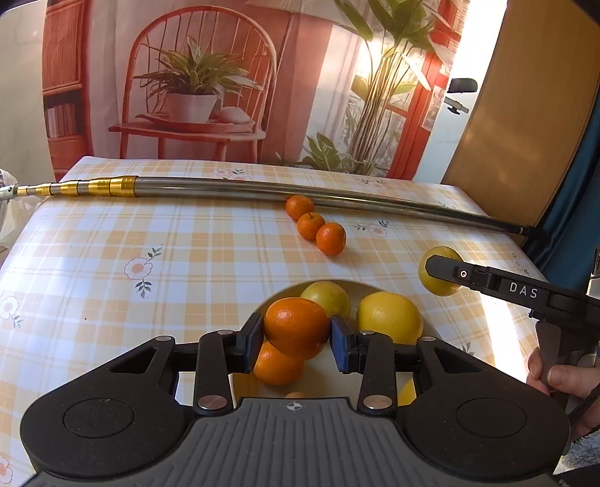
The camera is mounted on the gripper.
Along the viewing direction, how far away is the plate near (321, 379) in centimeters? Tell me briefly.
Somewhere near 20.8 cm.
To grasp the orange near (294, 325), what opening width is needed in centimeters? Tell me briefly.
I'd put it at 3.3 cm.
At what distance from the camera does the yellow fruit near (390, 313) appear in centimeters? Tell me briefly.
That's 21.2 cm.
what depth is the long metal pole at
Give it in centimeters. Tell me briefly.
Somewhere near 32.9 cm.
